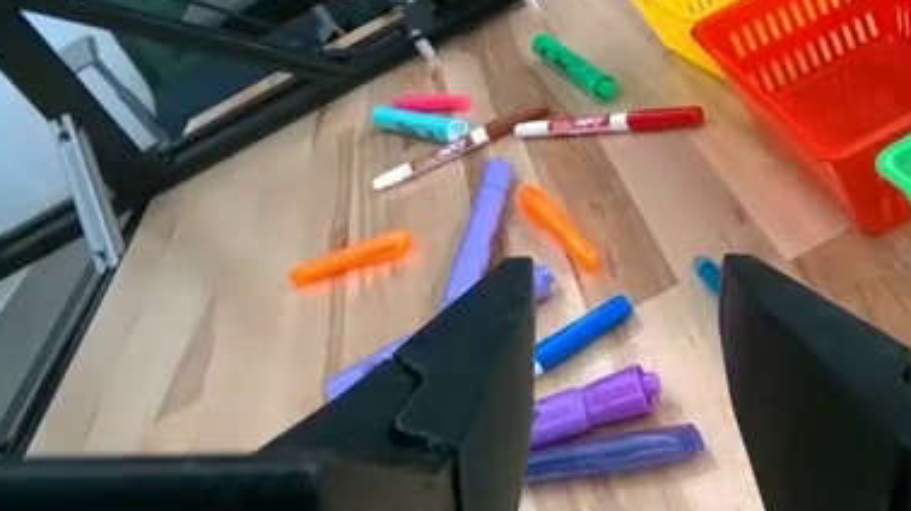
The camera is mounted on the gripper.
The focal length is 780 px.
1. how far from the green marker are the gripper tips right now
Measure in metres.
0.415 m
